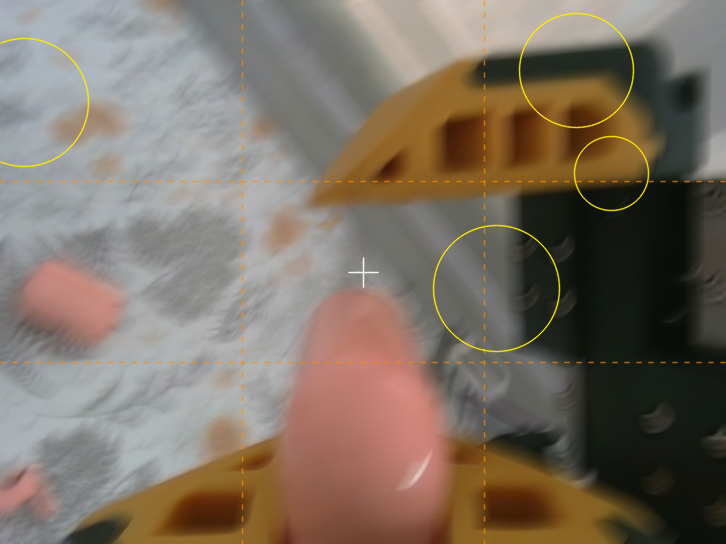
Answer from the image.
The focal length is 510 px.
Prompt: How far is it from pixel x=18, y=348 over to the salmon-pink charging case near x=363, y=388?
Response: 31.9 cm.

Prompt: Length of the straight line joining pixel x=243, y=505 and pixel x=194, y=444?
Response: 31.7 cm.

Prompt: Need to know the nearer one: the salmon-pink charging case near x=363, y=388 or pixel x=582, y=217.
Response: The salmon-pink charging case near x=363, y=388.

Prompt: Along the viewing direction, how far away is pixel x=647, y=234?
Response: 12.6 cm.

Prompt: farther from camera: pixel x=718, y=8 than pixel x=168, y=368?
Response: Yes.

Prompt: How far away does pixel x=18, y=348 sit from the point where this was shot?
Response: 29.9 cm.

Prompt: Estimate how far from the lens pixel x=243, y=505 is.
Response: 6.9 cm.

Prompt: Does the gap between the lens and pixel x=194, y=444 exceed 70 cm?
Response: No.

